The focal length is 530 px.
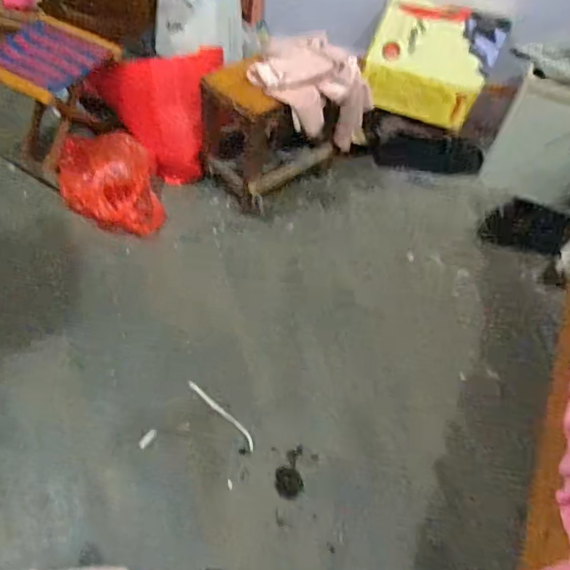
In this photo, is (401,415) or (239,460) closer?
(239,460)

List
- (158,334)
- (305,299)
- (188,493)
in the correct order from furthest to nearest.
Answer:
(305,299) → (158,334) → (188,493)

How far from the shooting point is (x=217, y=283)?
47.05 inches

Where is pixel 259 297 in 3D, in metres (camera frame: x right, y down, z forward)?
(-0.070, 0.027, 1.211)

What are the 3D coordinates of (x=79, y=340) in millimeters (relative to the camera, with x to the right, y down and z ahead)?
(-433, 116, 1040)

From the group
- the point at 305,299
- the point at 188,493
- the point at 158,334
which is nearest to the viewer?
the point at 188,493

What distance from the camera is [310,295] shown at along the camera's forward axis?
1.246 m

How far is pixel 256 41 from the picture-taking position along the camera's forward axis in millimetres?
1541

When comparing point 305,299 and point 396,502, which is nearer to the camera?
point 396,502

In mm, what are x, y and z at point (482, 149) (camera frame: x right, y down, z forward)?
(446, -328, 1444)

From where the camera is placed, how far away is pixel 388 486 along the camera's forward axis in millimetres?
1009

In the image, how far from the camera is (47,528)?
2.755ft

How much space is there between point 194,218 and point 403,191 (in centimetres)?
53.2

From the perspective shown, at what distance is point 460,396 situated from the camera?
111.1 centimetres

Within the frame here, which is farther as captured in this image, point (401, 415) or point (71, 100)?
point (71, 100)

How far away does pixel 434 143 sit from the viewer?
146.5 centimetres

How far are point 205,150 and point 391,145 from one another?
0.480 m

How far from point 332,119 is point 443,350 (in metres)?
0.568

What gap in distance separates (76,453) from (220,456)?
26.7 centimetres

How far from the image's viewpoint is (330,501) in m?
0.952

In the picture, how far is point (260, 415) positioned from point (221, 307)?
251mm

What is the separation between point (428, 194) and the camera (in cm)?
144.3

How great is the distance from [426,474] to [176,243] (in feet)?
2.248
